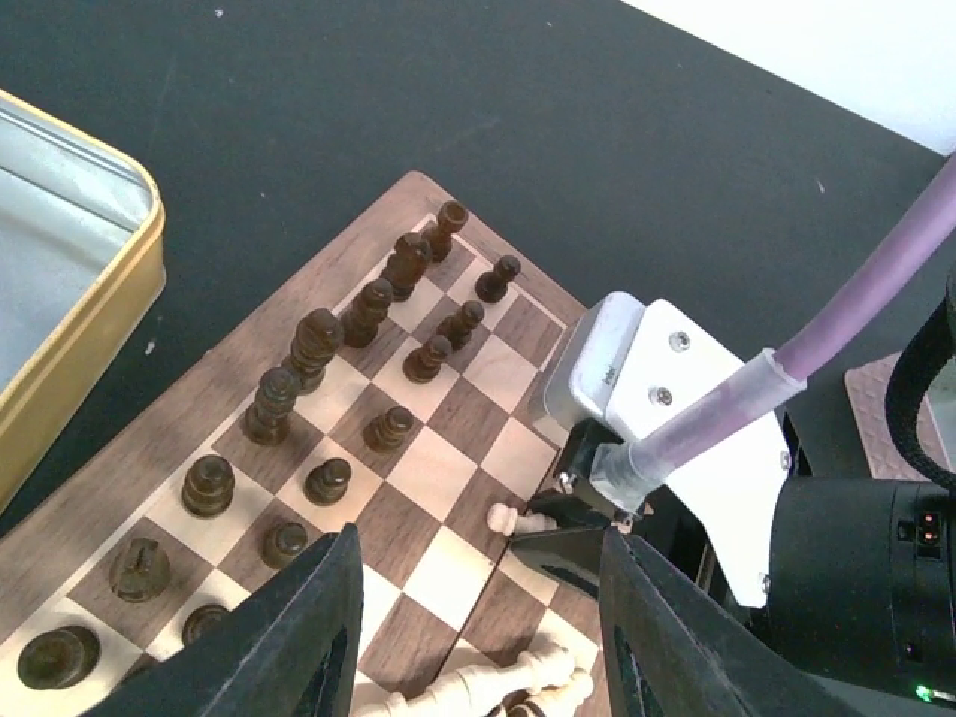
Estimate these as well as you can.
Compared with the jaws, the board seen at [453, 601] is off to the left.
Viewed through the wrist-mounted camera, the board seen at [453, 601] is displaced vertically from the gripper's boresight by 112 mm down.
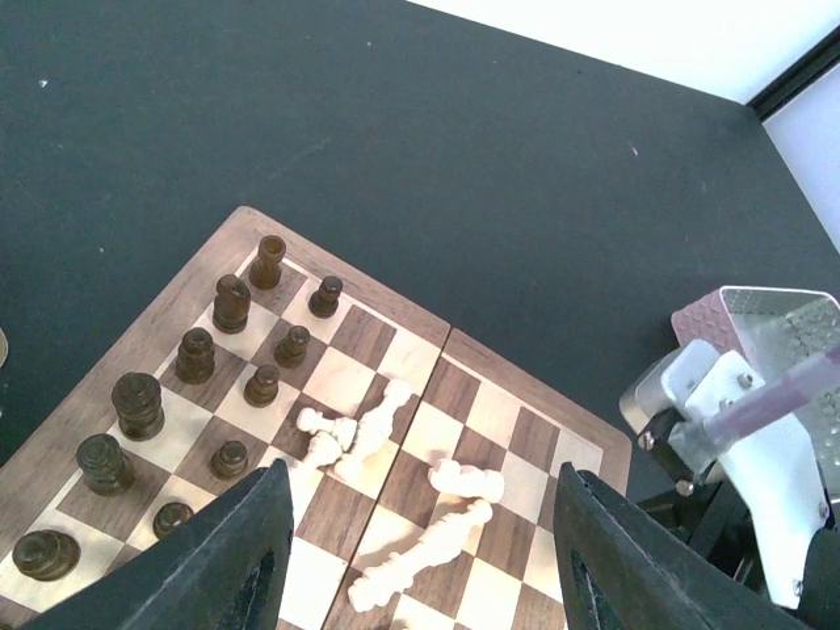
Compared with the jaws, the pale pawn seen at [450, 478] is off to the right.
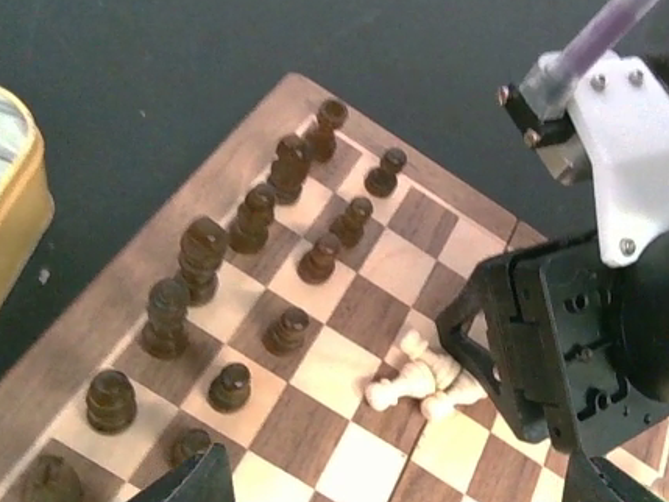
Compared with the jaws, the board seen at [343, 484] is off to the left.
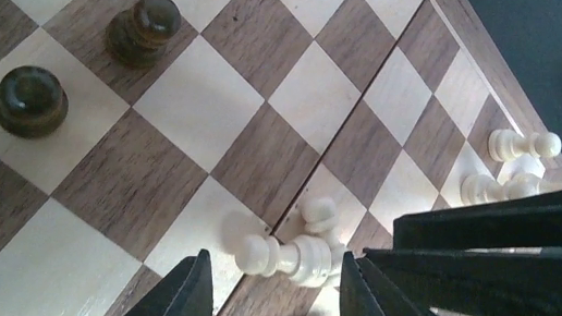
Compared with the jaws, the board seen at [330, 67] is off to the right.
